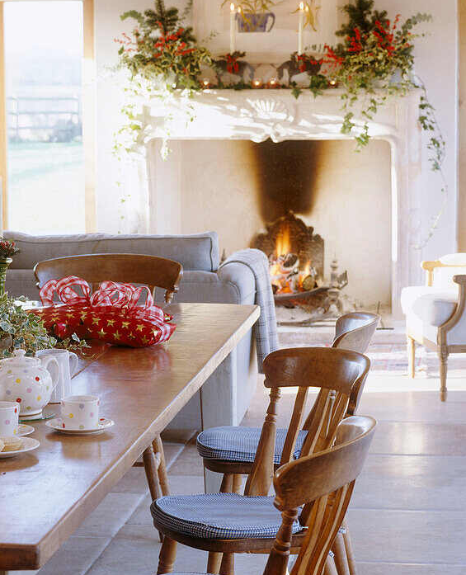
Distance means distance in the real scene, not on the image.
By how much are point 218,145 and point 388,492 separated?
13.6 ft

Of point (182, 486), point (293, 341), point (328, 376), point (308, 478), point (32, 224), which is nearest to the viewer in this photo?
point (308, 478)

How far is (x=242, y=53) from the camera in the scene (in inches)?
273

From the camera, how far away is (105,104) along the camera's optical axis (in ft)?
23.6

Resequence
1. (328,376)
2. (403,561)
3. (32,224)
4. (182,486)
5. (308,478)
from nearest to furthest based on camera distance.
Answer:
(308,478), (328,376), (403,561), (182,486), (32,224)

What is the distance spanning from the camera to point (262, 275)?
4.62m

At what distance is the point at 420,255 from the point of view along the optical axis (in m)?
7.03

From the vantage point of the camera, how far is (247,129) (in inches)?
274

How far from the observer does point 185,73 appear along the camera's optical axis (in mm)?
6844

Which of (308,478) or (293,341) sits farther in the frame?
(293,341)

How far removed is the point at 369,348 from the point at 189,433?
2195 millimetres

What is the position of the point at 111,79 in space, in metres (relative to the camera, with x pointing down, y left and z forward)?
(-1.45, 0.85, 7.16)

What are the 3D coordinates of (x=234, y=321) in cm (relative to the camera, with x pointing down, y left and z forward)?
(10, 0, 315)

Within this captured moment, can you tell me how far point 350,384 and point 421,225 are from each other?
4.93 meters

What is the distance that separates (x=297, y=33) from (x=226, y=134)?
33.0 inches

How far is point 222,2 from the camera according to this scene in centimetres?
700

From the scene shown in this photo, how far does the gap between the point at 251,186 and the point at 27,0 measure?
215 centimetres

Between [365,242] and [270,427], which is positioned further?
[365,242]

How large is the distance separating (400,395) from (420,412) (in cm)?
30

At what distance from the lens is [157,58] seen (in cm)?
689

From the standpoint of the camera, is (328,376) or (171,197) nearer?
(328,376)

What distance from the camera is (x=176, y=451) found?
4367 millimetres

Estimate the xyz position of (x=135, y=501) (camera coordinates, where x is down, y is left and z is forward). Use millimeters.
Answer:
(766, 348, 3758)
